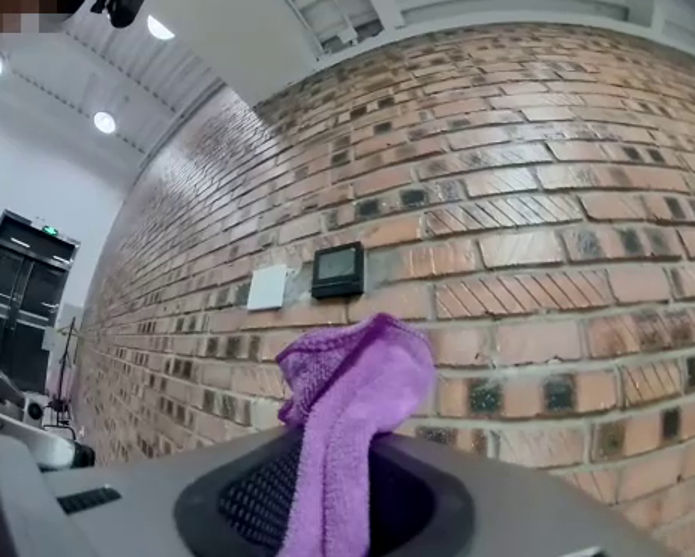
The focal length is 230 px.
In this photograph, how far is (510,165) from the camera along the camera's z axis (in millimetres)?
322

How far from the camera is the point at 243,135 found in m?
0.89

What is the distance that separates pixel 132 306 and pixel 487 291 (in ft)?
4.63

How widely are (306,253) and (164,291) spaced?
2.204 feet

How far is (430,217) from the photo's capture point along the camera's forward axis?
13.62 inches

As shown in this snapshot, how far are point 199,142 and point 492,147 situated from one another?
1.78m

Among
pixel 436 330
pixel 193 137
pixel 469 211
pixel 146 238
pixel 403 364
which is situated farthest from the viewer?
pixel 193 137

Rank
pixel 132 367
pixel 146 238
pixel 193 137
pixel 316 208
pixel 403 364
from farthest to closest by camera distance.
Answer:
pixel 193 137
pixel 146 238
pixel 132 367
pixel 316 208
pixel 403 364

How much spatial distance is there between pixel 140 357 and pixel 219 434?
62.3 centimetres

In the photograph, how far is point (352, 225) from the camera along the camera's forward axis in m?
0.41

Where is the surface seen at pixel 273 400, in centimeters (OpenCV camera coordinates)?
(-12.5, 20.5, 33.4)

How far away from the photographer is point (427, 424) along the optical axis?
0.23m

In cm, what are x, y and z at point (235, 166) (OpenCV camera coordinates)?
(-41.0, -43.5, 77.3)

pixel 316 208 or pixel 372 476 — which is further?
pixel 316 208

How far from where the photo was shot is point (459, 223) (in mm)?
322

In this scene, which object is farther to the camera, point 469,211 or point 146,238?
point 146,238

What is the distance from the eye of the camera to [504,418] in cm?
19.9

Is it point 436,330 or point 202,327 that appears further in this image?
point 202,327

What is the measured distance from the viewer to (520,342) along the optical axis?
0.744ft

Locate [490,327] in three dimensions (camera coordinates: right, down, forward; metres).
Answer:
(0.175, 0.054, 0.249)

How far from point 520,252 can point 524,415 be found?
0.20 meters

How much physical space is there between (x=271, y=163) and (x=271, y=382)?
61.3cm

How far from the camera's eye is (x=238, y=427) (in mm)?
339
